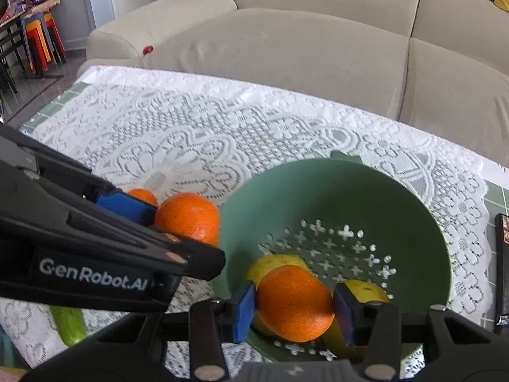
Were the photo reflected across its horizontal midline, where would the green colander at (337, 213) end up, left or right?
right

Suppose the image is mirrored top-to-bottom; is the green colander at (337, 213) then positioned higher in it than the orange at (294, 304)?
no

